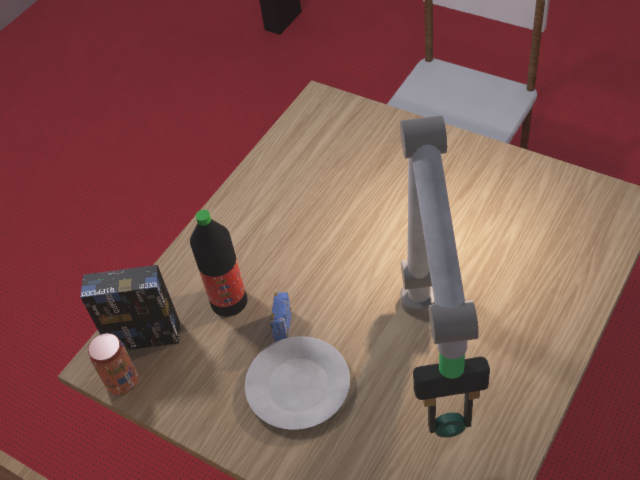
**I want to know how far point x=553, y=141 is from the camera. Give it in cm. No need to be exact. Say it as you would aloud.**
Three hundred forty-two centimetres.

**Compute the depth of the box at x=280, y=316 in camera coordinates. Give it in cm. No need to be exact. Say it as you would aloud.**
One hundred ninety-two centimetres.

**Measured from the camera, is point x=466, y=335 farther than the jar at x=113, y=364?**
No.

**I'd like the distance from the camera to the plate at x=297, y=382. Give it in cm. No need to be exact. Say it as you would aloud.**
One hundred eighty-nine centimetres.

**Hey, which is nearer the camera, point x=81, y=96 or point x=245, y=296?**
Point x=245, y=296.

